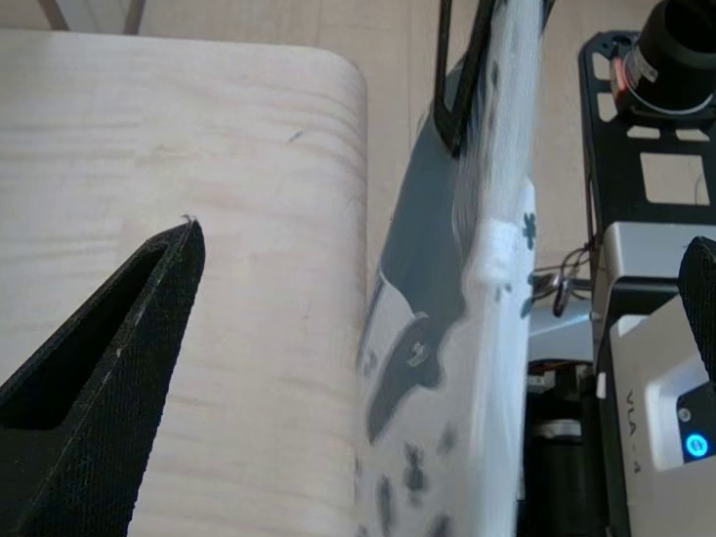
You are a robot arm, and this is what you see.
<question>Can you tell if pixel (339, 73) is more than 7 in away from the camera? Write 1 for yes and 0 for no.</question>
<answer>1</answer>
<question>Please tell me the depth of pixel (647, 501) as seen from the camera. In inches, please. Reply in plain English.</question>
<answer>Measured from the camera, pixel (647, 501) is 16.7 in away.</answer>
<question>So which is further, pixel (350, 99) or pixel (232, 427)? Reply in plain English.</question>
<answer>Comparing how far pixel (350, 99) and pixel (232, 427) are from the camera, the farther is pixel (350, 99).</answer>
